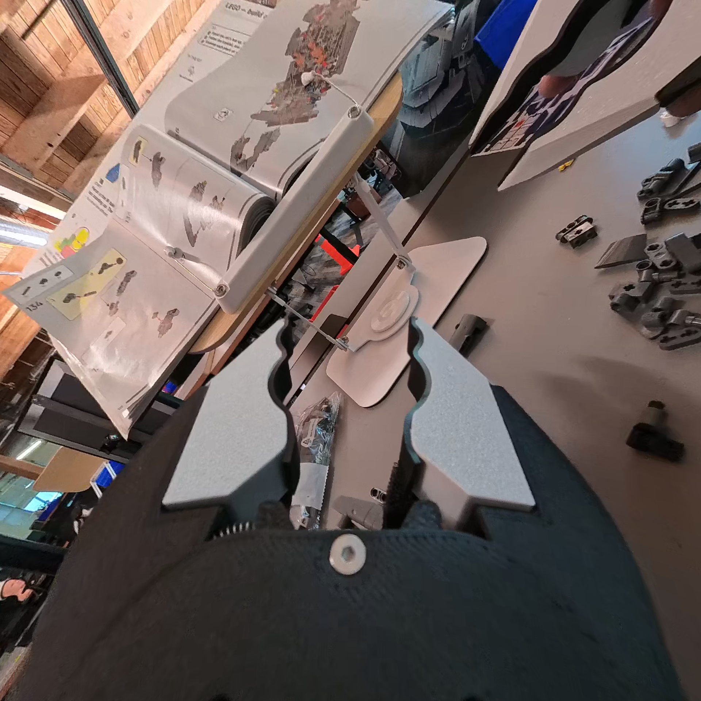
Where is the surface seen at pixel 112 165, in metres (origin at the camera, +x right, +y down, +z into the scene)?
(-0.292, -0.227, 0.360)

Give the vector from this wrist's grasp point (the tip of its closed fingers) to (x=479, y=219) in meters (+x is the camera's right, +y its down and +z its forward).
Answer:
(0.153, -0.140, 0.198)

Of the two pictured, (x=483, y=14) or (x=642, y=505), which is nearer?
(x=642, y=505)

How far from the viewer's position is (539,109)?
388 mm

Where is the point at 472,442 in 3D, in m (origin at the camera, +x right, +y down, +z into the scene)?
(0.030, 0.023, 0.073)

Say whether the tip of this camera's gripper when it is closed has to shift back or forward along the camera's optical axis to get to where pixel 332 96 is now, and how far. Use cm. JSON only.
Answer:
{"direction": "forward", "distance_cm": 12.9}

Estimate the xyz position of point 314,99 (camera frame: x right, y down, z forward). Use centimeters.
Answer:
(-3.5, -24.4, 28.5)

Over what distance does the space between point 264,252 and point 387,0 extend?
0.944ft

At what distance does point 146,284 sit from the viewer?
0.975 ft

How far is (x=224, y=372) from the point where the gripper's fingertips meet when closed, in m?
0.072

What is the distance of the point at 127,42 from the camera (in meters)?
3.295

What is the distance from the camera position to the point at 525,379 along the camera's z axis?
7.61 inches

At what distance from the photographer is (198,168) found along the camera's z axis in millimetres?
267

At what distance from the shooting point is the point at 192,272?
0.932ft

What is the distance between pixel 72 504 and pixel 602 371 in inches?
100.60

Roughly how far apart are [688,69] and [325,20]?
34.7 centimetres

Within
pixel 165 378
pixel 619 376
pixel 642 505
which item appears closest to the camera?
pixel 642 505

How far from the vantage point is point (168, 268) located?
294 millimetres

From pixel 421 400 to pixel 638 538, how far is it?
11.7cm

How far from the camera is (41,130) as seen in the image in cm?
315.1

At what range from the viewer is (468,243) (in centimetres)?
33.3

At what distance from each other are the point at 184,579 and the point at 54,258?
1.576ft

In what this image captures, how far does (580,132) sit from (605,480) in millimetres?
158

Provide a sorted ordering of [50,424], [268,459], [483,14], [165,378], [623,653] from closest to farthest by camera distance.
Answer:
[623,653] → [268,459] → [165,378] → [483,14] → [50,424]

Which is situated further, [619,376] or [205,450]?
[619,376]

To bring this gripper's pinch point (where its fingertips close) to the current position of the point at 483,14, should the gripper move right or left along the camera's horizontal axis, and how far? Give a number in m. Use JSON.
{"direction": "right", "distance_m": 0.219}

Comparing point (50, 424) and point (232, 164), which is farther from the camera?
point (50, 424)
